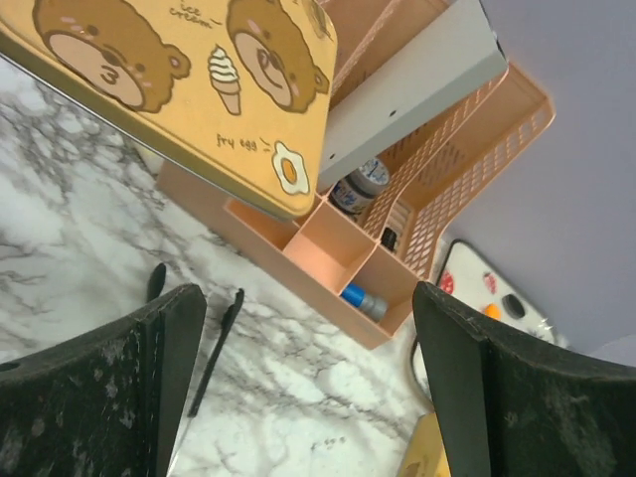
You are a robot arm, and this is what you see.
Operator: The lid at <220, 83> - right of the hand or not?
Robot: no
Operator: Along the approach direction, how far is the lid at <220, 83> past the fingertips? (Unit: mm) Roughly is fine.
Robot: 117 mm
